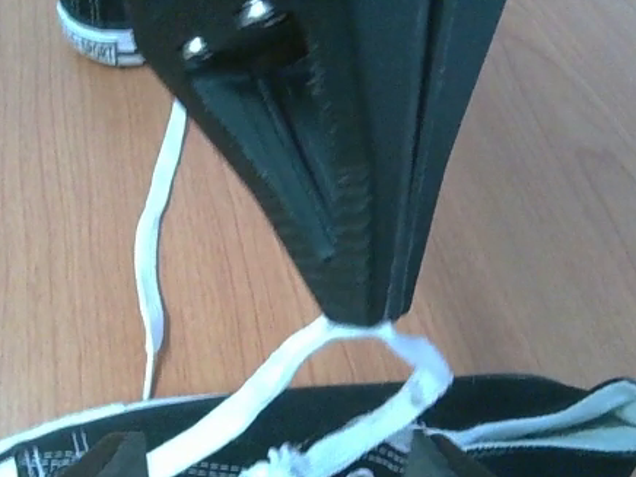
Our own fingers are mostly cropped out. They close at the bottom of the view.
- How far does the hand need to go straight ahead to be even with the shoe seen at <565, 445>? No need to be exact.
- Still 0.06 metres.
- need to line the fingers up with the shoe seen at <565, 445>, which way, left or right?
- My answer: right.
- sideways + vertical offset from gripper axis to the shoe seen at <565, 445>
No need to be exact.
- You'd move 0.09 metres right and 0.05 metres down.
